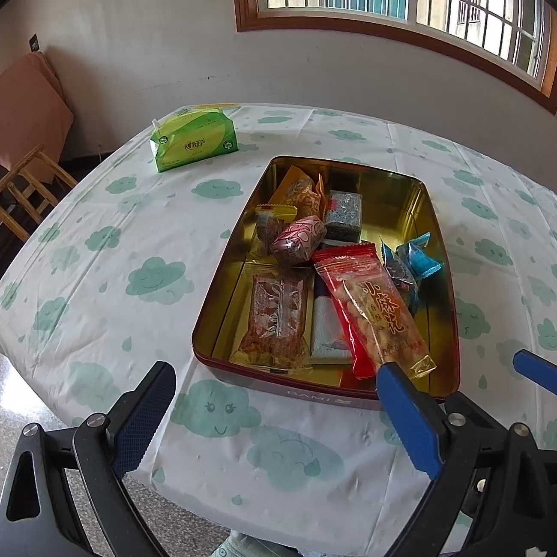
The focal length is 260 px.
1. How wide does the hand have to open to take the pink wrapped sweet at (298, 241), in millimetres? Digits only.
31
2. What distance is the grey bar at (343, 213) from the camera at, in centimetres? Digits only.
24.5
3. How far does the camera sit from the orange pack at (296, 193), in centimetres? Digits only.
26.5
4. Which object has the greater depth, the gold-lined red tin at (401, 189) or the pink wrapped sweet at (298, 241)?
gold-lined red tin
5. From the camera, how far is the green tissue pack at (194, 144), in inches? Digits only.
13.5
